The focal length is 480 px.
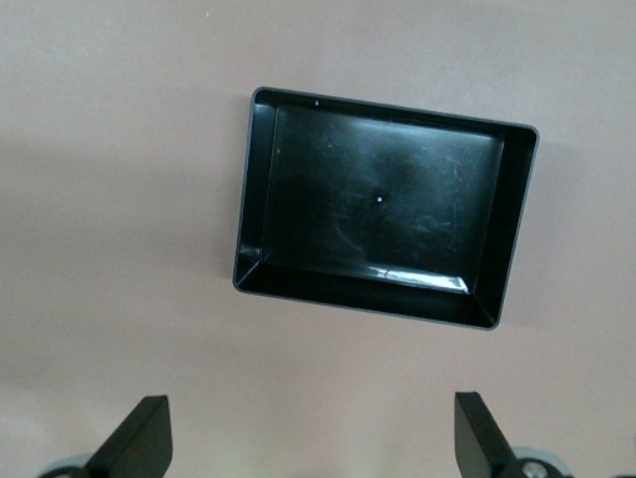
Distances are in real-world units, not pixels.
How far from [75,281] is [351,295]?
40.9 centimetres

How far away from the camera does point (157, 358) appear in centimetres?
73.1

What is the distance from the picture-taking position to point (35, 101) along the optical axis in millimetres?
667

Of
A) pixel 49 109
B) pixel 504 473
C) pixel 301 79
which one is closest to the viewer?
pixel 504 473

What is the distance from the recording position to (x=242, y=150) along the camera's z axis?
25.67 inches

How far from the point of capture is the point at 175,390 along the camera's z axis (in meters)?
0.739

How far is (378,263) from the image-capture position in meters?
0.659

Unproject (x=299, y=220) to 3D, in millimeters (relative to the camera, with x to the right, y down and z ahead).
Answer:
(-24, -26, 659)

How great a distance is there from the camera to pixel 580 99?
58.3cm

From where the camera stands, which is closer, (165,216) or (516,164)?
(516,164)

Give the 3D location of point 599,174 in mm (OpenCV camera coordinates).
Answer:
(364, -84, 600)

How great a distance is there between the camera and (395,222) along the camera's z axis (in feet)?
2.114

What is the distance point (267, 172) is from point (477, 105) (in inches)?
11.20

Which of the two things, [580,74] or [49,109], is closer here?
[580,74]

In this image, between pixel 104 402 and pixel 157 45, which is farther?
pixel 104 402

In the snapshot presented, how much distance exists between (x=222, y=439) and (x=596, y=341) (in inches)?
22.16

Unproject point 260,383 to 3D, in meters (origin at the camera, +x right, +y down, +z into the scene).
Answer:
(-0.085, 0.213, 0.721)

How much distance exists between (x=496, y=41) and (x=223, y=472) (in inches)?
28.78

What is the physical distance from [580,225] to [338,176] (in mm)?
326

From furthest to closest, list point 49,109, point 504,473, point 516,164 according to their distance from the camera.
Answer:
1. point 49,109
2. point 516,164
3. point 504,473

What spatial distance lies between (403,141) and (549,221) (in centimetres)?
22.1

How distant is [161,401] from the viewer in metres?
0.149

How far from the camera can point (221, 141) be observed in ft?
2.140
